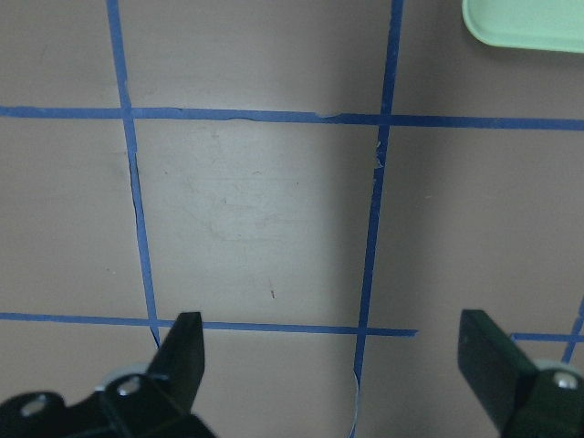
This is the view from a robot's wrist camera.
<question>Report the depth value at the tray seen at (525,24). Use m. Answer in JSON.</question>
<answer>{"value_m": 0.359}</answer>
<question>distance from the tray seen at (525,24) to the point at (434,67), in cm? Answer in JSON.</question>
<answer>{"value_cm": 8.0}</answer>
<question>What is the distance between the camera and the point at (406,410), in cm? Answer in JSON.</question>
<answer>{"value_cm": 52.9}</answer>
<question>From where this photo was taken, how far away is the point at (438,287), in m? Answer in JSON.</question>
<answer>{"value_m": 0.461}</answer>
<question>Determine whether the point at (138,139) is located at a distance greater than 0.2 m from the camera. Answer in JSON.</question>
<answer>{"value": true}</answer>
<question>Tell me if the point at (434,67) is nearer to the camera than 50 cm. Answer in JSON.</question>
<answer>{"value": true}</answer>
